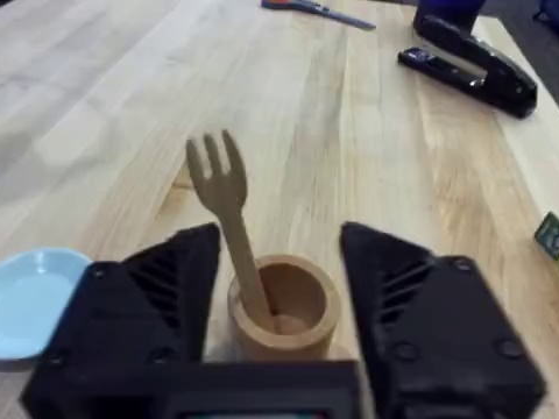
Does the gap between the lens and the container near (285, 307) exceed 40 cm?
A: No
B: Yes
A: No
Does the gap between the lens and pixel (523, 91) exceed 100 cm?
A: Yes
B: No
B: No
Does the gap between the lens and pixel (108, 184) exceed 18 cm?
A: Yes
B: No
A: Yes
Does the gap between the lens and pixel (551, 192) exceed 20 cm?
A: Yes
B: No
A: Yes
Does the gap between the lens and pixel (216, 18) exceed 100 cm?
A: No
B: Yes
A: No
Does the gap between the lens and pixel (169, 140) exceed 73 cm?
A: No
B: Yes
A: No
Which has the larger distance to the camera, pixel (6, 43) or pixel (424, 236)?
A: pixel (6, 43)
B: pixel (424, 236)
A: pixel (6, 43)
